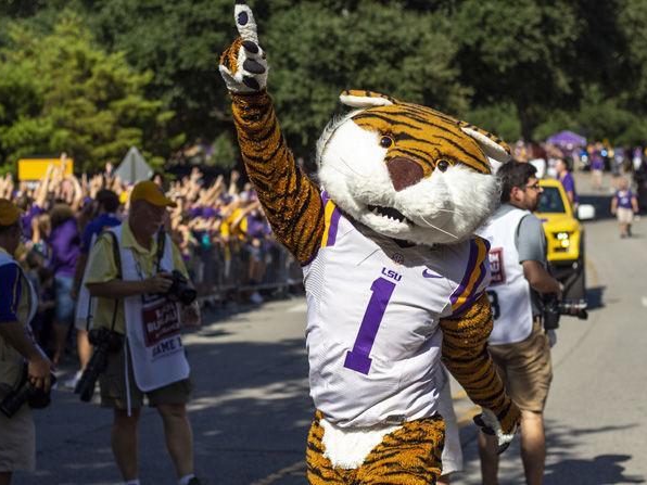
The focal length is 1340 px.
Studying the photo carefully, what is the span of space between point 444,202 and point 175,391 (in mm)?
3395

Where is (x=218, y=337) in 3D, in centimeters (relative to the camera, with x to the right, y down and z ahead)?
(-121, 111, 1552)

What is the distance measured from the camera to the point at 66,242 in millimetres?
12811

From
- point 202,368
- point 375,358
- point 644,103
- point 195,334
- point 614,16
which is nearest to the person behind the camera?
point 375,358

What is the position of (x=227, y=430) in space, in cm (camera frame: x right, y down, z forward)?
(-70, 136, 971)

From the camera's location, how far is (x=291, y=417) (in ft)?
33.4

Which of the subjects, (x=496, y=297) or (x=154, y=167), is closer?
(x=496, y=297)

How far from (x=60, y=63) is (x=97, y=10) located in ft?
16.3

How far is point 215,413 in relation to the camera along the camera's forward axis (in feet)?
34.2

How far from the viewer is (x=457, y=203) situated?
14.2ft

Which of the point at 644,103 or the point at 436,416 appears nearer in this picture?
the point at 436,416

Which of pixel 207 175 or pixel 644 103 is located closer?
pixel 207 175

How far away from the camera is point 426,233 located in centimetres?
437

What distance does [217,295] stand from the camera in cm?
1829

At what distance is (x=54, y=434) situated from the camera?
9650 mm

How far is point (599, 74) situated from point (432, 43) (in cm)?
1155

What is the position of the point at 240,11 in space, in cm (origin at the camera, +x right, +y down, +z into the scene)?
(-25, -70, 407)

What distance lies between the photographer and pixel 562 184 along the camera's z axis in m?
20.7

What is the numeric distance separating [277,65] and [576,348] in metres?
20.2

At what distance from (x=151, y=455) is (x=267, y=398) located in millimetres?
2388

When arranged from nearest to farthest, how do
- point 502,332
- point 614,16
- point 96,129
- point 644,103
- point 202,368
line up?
point 502,332 < point 202,368 < point 96,129 < point 614,16 < point 644,103

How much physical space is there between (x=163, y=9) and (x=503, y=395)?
28966 millimetres

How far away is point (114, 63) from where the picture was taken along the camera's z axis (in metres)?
31.5
